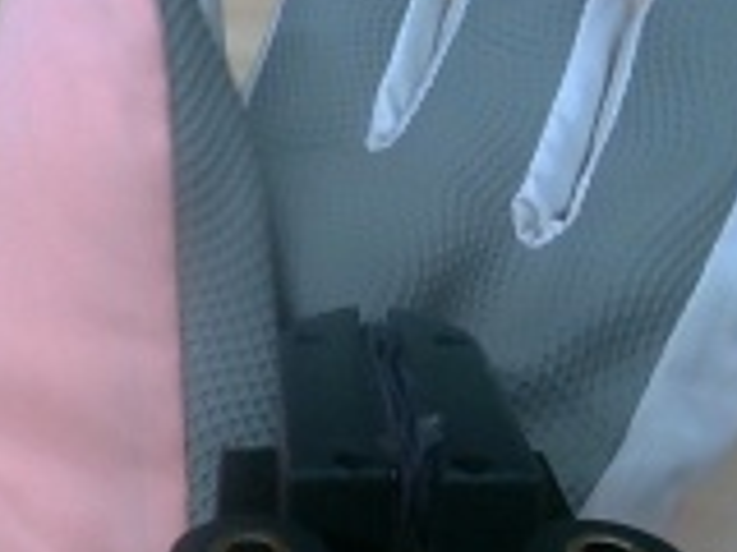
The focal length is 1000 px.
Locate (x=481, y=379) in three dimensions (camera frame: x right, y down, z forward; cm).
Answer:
(1.0, 1.0, 9.3)

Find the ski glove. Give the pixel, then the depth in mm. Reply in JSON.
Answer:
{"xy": [380, 236], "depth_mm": 141}

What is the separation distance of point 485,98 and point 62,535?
0.083 m

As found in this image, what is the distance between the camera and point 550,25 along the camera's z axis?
14.4 centimetres

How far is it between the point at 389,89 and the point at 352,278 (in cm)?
3.5

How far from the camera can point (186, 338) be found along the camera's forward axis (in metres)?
0.112

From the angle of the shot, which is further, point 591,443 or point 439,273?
point 439,273

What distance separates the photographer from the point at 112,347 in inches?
4.76

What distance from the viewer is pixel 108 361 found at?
12.1 centimetres

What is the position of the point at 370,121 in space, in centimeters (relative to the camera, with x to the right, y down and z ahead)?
(0.0, -2.3, 15.6)

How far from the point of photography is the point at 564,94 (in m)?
0.138

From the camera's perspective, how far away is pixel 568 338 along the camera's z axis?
117mm

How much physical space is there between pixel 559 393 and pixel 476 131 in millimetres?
44

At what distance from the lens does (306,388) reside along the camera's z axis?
0.301 feet

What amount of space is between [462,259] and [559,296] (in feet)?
0.053

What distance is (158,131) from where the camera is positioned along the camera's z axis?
119mm

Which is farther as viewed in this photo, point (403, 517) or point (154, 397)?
point (154, 397)

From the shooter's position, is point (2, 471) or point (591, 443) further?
point (2, 471)
